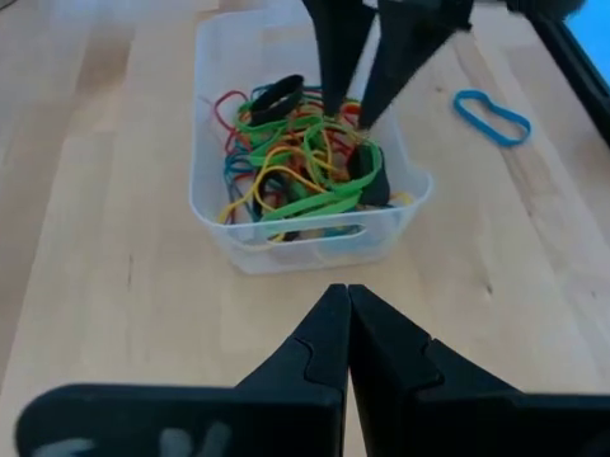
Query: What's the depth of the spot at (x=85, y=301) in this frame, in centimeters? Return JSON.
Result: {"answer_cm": 28}
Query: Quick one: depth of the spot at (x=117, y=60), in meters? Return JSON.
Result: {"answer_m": 0.42}
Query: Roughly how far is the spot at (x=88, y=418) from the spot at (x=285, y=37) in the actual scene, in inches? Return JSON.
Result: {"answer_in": 18}
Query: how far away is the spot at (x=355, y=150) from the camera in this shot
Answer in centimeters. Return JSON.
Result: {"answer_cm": 31}
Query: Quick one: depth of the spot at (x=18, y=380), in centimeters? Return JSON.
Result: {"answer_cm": 26}
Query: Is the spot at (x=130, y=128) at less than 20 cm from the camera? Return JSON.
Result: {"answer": false}
